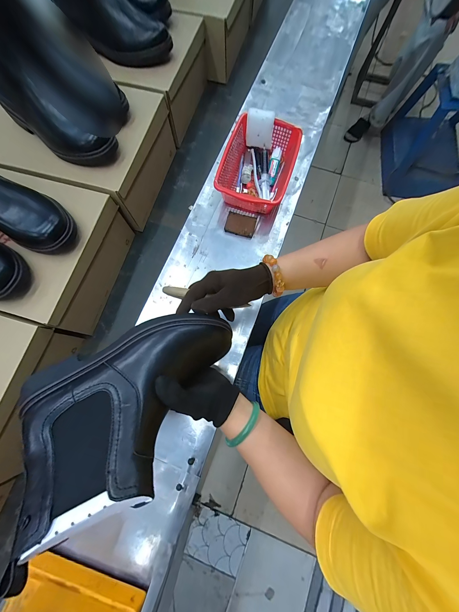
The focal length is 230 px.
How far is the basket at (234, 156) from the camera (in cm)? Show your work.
Opposite edges: (275, 118), (243, 211)
Actual span ≈ 22.6 cm
Span in the image = √((275 - 243)² + (211 - 118)²) = 98 px
Distance from the camera = focal length · actual span / span in the image = 230 · 22.6 / 98 = 53.0 cm
